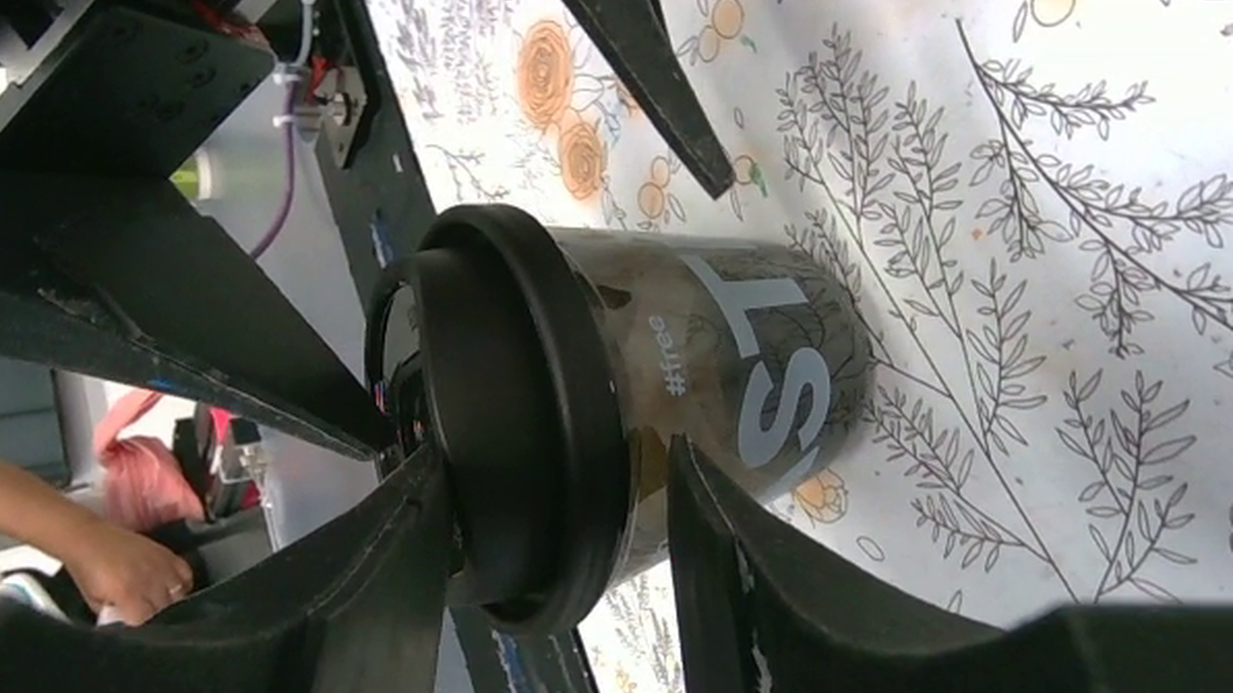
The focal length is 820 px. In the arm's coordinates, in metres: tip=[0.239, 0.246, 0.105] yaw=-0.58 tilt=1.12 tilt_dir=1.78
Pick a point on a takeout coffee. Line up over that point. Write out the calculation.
Takeout coffee: at (737, 371)
Going straight down, the gripper lands at: (772, 418)
Error right in the picture: about 0.004 m
Error up in the picture: about 0.012 m
Picture right, in the arm's axes = (cos(yaw), sin(yaw)) = (cos(-0.58), sin(-0.58)) = (0.836, -0.548)
Picture up, in the arm's axes = (-sin(yaw), cos(yaw)) = (0.548, 0.836)
Move = error right * picture right + error up * picture up = 0.004 * (0.836, -0.548) + 0.012 * (0.548, 0.836) = (0.010, 0.008) m
Target = tip + move = (0.239, 0.246) + (0.010, 0.008) = (0.249, 0.254) m
Length of the move = sqrt(0.010^2 + 0.008^2) = 0.013 m
Already lined up (within 0.02 m)? 0.013 < 0.02, so yes
